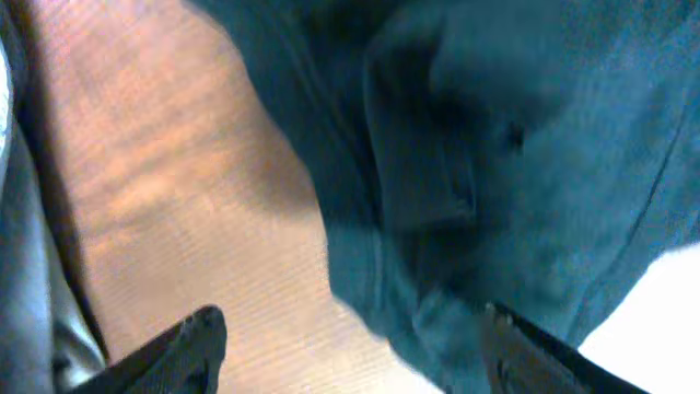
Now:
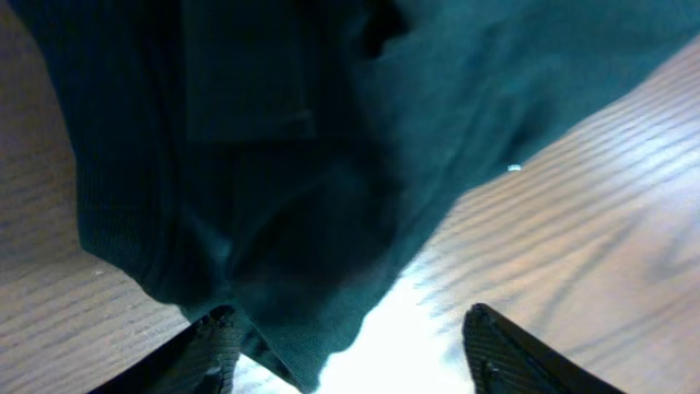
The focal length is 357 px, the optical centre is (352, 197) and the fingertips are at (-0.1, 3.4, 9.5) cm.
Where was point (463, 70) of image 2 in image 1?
[629, 133]
